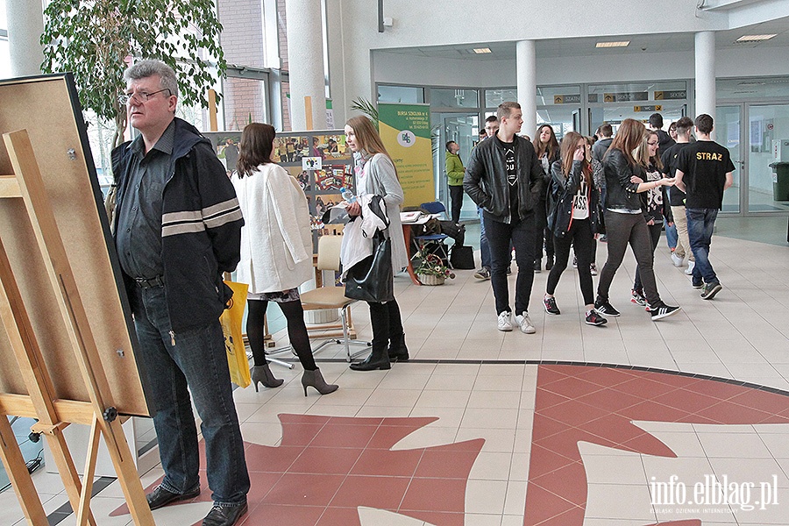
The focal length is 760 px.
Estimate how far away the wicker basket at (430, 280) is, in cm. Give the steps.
Opposite edges: (419, 279), (445, 280)
True size ~ 29.6 cm
Size in pixels = sqrt((445 - 419)**2 + (280 - 279)**2) = 26 px
Distance from the camera = focal length * true size / size in pixels = 760 * 29.6 / 26 = 865.2 cm
